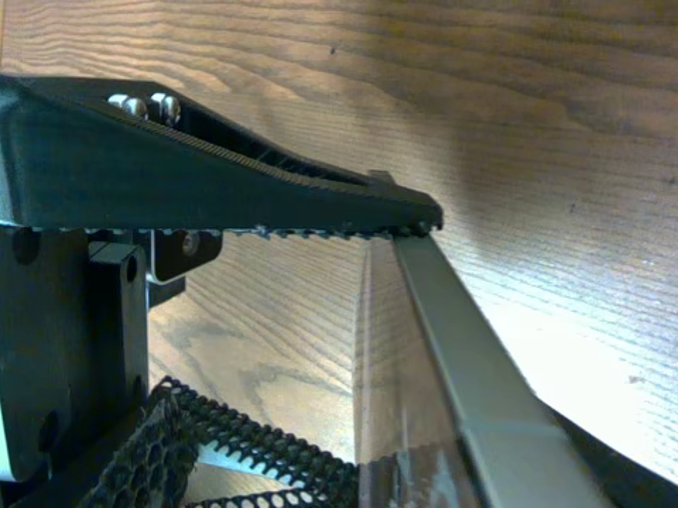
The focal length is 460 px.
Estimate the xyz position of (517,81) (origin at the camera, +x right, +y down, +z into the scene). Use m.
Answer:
(0.088, -0.086, 0.231)

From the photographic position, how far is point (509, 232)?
237 millimetres

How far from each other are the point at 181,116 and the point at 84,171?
0.04 m

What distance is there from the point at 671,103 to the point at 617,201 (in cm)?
4.3

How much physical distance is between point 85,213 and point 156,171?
1.2 centimetres

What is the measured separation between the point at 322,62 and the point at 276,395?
237 mm

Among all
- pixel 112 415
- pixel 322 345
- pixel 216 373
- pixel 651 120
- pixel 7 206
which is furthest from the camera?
pixel 216 373

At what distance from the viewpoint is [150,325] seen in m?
0.43

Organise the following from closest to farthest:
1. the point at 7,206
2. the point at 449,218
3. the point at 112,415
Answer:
the point at 7,206
the point at 112,415
the point at 449,218

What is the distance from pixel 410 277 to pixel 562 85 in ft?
0.63

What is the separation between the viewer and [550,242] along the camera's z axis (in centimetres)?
22.7

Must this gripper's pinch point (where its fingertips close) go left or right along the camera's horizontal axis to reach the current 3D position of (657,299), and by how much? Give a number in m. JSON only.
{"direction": "right", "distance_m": 0.142}

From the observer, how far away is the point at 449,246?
0.842 ft

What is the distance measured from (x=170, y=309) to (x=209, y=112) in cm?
34.1

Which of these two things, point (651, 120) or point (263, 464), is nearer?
point (263, 464)

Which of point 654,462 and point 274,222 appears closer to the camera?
point 274,222

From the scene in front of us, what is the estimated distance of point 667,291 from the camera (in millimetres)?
201

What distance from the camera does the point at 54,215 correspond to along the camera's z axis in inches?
2.46

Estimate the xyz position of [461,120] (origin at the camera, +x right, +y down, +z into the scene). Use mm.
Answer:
(65, -71, 249)

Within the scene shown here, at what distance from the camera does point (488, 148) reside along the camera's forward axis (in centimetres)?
24.1

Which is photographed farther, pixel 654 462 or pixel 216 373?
pixel 216 373

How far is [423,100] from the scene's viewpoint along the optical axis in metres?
0.26

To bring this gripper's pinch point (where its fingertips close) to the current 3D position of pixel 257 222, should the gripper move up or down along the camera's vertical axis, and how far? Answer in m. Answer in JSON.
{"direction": "up", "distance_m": 0.040}

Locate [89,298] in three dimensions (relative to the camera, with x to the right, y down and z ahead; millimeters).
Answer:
(-61, 11, 108)

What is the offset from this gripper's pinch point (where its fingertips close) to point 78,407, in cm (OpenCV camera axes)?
(-5.7, 0.3, 1.2)

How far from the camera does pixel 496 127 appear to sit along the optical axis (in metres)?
0.24

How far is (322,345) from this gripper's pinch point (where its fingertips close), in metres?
0.22
